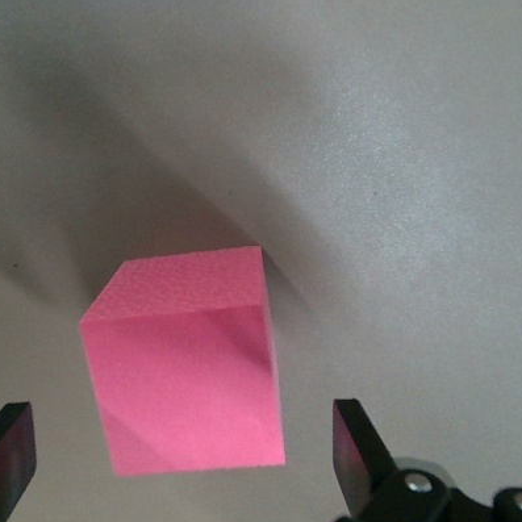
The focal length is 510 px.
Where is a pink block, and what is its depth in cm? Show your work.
Location: (176, 334)
Endpoints: (91, 375), (274, 354)
Size in the image = √((274 − 91)² + (375 − 354)²) = 184 px
True size ≈ 5.7 cm
Distance from the camera = focal length × true size / size in the image = 510 × 5.7 / 184 = 15.8 cm
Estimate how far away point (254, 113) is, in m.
0.200
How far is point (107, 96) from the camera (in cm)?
20.3
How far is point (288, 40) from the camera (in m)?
0.193
